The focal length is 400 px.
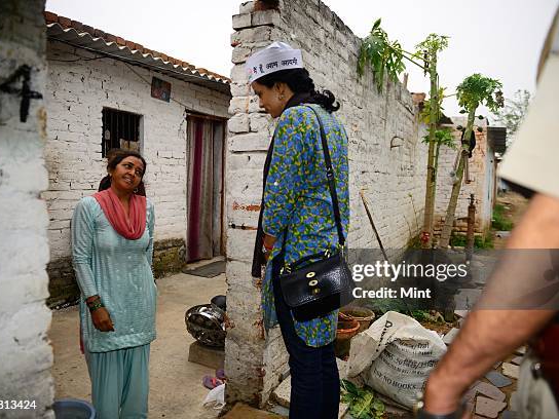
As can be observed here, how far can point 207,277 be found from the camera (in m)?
6.85

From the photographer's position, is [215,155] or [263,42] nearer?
[263,42]

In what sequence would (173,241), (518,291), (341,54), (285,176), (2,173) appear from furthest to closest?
1. (173,241)
2. (341,54)
3. (285,176)
4. (2,173)
5. (518,291)

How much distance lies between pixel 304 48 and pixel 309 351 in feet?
7.82

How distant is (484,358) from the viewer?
794 millimetres

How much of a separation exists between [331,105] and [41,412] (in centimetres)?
185

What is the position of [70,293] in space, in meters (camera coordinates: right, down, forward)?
(-2.77, 1.11, 5.38)

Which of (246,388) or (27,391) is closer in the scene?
(27,391)

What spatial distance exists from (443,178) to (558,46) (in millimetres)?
11002

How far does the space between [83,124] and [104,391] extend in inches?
163

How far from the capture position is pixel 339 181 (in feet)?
6.52

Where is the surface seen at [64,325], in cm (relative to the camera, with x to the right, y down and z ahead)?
(-246, 132, 464)

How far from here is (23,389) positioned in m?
1.25

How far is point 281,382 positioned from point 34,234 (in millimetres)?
2356

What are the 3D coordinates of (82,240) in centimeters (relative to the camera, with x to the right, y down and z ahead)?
(-110, 18, 228)

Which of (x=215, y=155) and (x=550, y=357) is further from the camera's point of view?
(x=215, y=155)

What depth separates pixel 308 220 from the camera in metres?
1.91

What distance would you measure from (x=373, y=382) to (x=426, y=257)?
14.9ft

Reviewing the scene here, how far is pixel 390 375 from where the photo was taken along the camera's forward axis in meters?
2.94

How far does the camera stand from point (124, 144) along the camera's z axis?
609 cm

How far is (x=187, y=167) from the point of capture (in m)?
7.44

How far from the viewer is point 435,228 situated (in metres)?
11.3

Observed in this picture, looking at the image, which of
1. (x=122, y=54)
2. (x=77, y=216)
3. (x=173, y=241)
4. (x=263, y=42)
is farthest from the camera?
(x=173, y=241)
